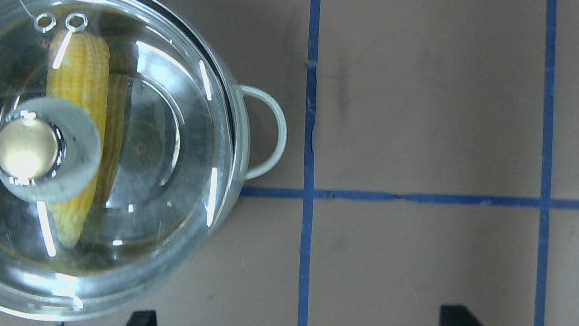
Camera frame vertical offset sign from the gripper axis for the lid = up
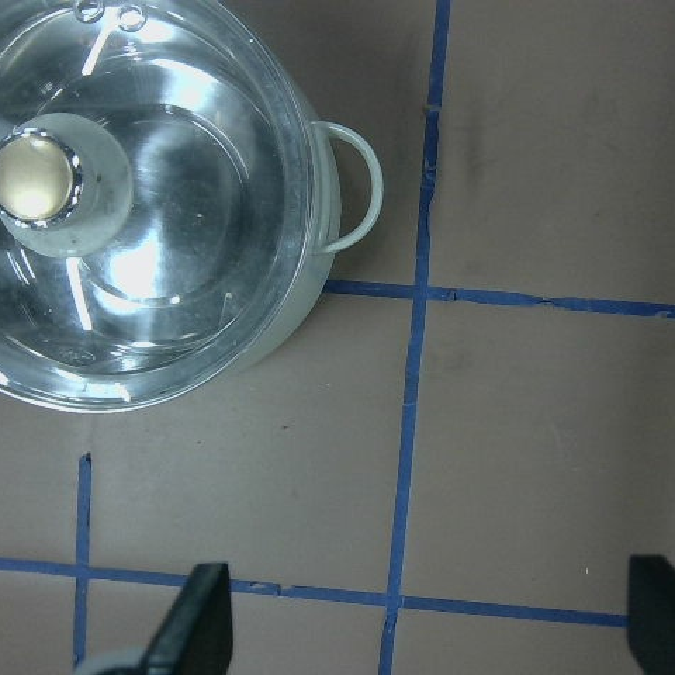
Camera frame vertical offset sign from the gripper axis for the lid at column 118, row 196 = up
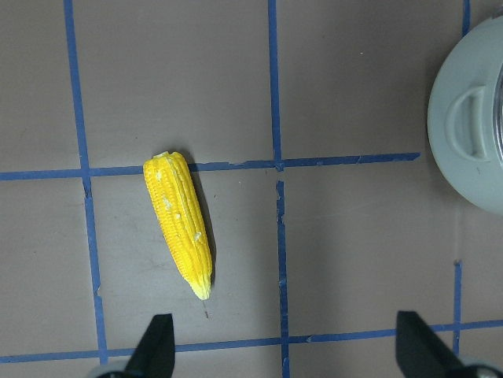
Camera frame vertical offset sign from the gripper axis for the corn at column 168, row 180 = up
